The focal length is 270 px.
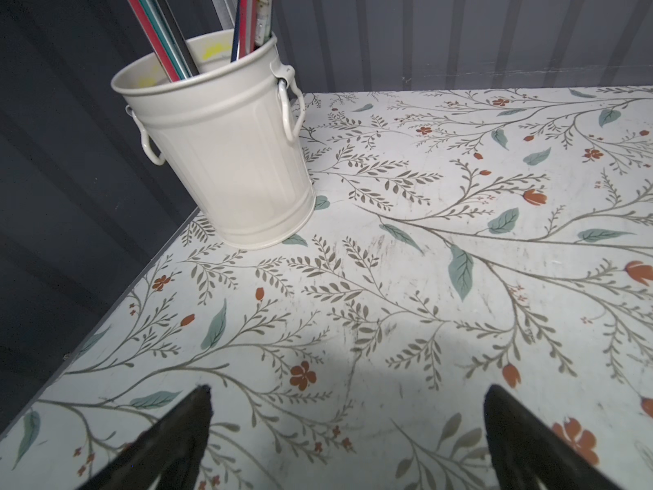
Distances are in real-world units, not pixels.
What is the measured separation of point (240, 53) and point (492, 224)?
198mm

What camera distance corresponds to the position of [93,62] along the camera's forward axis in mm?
241

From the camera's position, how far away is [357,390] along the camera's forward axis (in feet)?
0.47

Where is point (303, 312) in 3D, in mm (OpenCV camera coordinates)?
(-14, 41, 180)

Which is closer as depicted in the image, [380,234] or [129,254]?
[380,234]

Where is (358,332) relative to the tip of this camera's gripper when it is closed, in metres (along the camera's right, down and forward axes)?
(0.013, -0.002, 0.069)

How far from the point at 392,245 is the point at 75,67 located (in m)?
0.28

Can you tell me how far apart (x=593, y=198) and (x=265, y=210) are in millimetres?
238

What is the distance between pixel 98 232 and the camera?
0.26 meters

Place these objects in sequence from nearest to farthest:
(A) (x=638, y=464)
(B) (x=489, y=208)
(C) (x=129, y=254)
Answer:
(A) (x=638, y=464) < (B) (x=489, y=208) < (C) (x=129, y=254)

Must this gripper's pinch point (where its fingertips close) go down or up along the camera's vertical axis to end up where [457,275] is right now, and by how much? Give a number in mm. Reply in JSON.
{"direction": "up", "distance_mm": 33}

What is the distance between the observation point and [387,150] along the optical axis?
0.902 feet

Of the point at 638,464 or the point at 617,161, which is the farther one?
the point at 617,161

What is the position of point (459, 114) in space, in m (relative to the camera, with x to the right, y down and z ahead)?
(0.146, -0.132, 0.289)

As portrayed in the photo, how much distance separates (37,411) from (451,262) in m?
0.27

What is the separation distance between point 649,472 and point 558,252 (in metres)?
0.11

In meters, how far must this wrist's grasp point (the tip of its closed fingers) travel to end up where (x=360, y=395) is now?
0.05

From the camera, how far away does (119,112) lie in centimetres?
25.8

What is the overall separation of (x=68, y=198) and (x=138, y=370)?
150 mm

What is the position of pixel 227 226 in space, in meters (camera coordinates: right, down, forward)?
(-0.073, -0.013, 0.213)

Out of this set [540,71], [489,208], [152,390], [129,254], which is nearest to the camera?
[152,390]

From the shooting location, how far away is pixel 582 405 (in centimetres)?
11.7

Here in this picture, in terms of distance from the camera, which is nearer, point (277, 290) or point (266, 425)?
point (266, 425)

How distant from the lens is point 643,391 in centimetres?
11.5

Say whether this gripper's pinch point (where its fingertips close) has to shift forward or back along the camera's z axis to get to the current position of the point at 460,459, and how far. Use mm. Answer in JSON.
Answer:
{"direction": "forward", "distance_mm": 23}

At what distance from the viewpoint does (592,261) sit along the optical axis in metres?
0.16

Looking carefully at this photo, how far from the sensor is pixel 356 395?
14.3 centimetres
